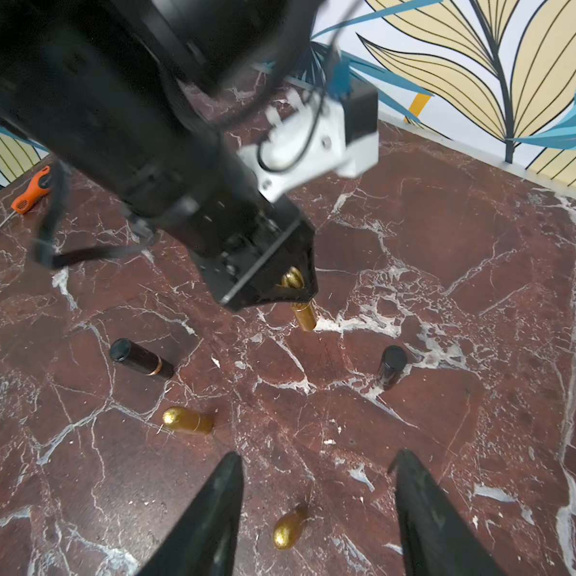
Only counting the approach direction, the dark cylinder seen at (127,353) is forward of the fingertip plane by 165 mm.
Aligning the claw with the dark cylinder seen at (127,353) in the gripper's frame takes 167 mm to the left and 89 mm down.
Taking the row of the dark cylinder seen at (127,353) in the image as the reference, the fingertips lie below it.
